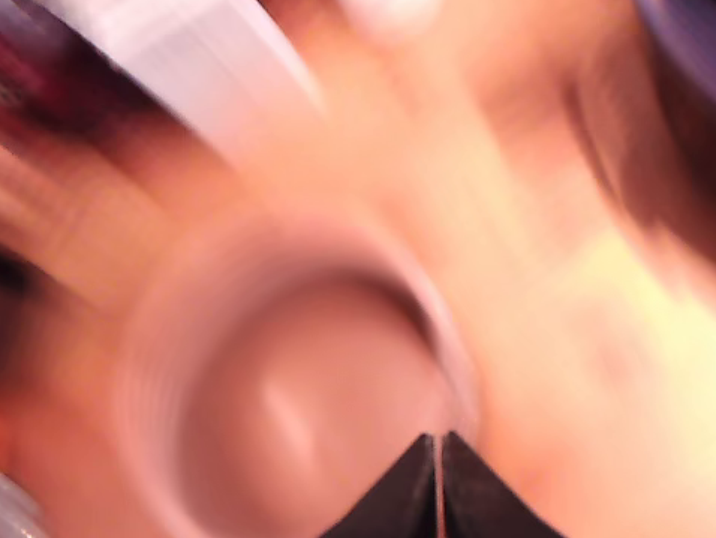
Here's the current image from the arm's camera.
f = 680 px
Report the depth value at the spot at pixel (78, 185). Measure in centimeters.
50.7 centimeters, roughly.

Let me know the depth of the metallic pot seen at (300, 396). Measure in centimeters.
Somewhere near 40.8 centimeters.

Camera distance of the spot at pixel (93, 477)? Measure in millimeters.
The spot at pixel (93, 477) sits about 454 millimeters away.

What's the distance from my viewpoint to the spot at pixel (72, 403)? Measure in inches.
The spot at pixel (72, 403) sits about 18.8 inches away.

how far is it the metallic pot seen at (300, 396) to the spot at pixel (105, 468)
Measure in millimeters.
About 146 millimeters, straight-line.

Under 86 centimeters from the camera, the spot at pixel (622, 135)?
yes

